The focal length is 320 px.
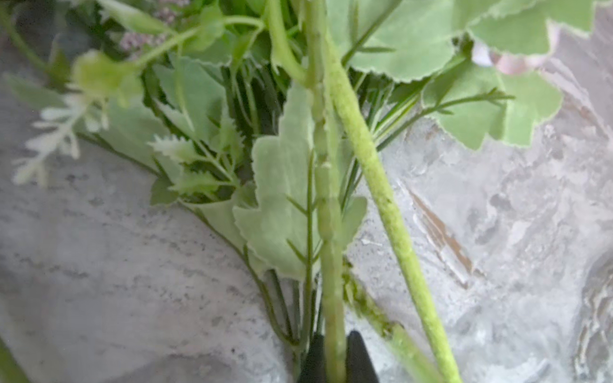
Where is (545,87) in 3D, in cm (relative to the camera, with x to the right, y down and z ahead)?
(9.6, -3.9, 11.6)

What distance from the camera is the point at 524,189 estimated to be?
165 millimetres

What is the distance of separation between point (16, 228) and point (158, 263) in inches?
1.58

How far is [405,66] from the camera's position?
8.9 centimetres

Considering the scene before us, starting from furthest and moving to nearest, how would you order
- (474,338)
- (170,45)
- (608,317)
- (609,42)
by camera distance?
(609,42) > (608,317) > (474,338) > (170,45)

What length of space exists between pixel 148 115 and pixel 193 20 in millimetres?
30

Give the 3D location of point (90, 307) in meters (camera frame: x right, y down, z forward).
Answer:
(-0.067, 0.033, 0.109)

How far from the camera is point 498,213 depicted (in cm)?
15.8

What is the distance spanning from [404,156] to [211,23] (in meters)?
0.100

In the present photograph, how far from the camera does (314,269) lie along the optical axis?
0.353 feet

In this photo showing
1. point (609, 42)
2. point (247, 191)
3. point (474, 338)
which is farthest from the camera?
point (609, 42)

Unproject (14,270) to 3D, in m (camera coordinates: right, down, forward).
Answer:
(-0.085, 0.021, 0.105)

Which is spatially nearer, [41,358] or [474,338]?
[41,358]

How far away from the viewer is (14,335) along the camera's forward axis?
4.08 inches

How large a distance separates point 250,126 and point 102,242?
0.060 meters

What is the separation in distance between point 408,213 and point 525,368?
0.096 meters

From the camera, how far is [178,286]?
116 millimetres

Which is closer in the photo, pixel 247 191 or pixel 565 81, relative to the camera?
pixel 247 191

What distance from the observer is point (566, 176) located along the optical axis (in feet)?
0.575

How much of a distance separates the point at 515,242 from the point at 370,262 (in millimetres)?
85

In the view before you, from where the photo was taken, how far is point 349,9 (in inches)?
3.18

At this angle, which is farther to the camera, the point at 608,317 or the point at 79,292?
the point at 608,317

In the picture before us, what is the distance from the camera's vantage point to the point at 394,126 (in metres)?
0.119
